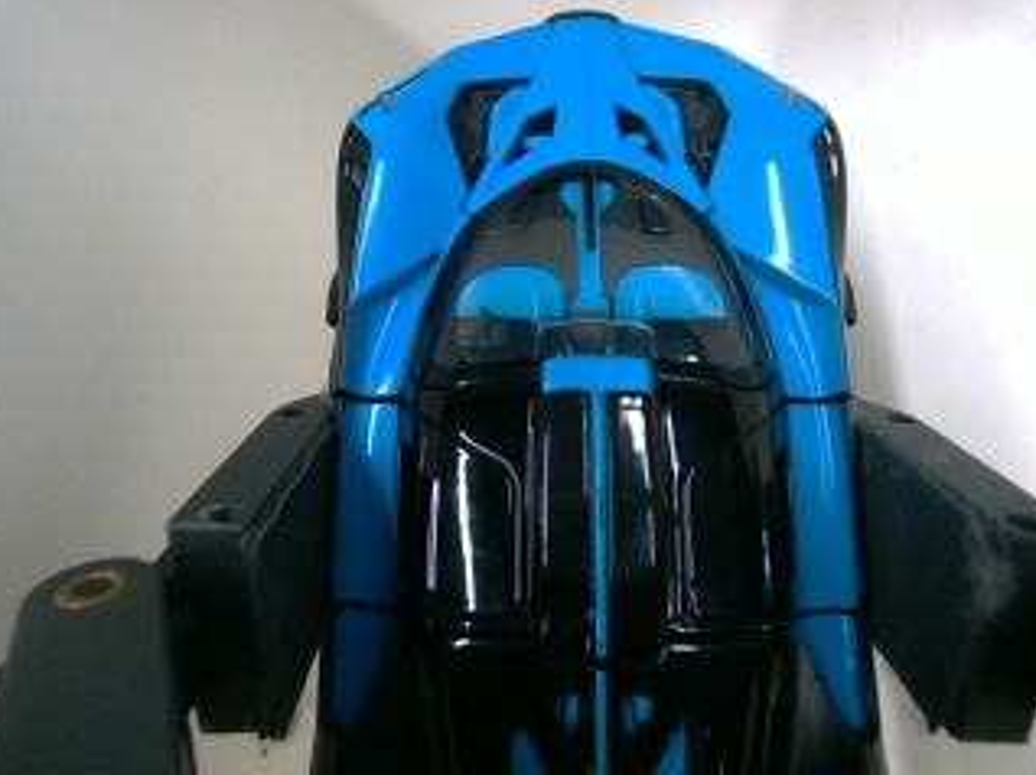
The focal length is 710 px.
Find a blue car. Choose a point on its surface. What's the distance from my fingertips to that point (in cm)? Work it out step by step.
Where the fingertips would meet: at (569, 438), depth ~ 11.2 cm
Blue car: at (597, 558), depth ~ 6.8 cm
Ahead = object depth - fingertip depth = 6.8 - 11.2 = -4.4 cm
Right of the fingertips ~ -0.1 cm
Down from the fingertips ~ 0.8 cm
Distance = sqrt(ahead**2 + right**2 + down**2) = sqrt((-4.4)**2 + (-0.1)**2 + 0.8**2) = 4.5 cm
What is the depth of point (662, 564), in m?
0.069
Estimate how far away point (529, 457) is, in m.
0.073
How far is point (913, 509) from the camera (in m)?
0.069
